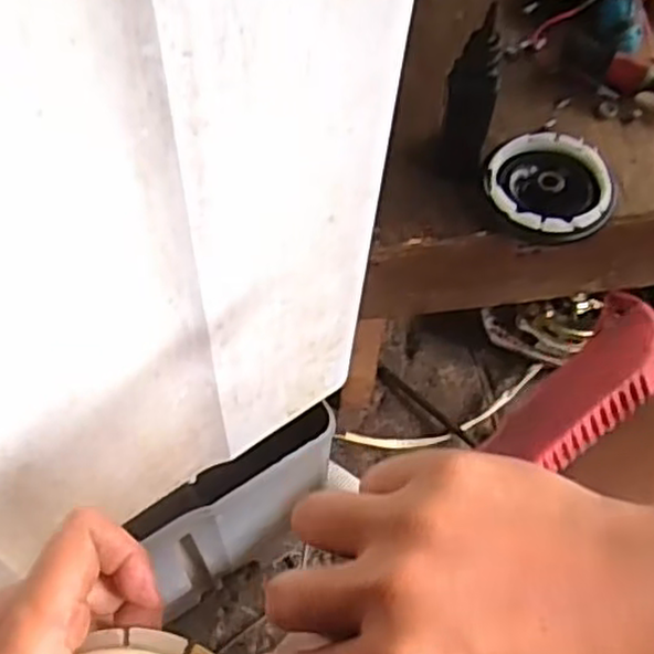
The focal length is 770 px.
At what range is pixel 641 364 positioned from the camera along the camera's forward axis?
0.872 feet

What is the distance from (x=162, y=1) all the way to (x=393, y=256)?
0.399 meters

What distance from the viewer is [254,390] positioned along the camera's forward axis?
0.484 meters

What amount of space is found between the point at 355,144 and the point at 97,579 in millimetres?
220

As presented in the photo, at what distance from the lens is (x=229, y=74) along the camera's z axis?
294 millimetres

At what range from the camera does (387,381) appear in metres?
0.941

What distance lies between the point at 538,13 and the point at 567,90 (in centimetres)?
9.6

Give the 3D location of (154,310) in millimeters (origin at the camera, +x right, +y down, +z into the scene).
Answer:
(-82, -4, 369)

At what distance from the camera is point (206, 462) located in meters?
0.522

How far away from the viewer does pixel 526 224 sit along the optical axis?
2.050 ft

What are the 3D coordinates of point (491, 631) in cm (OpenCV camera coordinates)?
(4.8, 9.0, 21.4)

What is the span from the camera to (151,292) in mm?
358

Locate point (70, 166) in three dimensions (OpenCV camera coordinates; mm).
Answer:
(-90, -53, 283)

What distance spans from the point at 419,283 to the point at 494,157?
0.115m

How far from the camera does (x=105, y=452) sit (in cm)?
42.9

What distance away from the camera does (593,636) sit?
0.713 ft
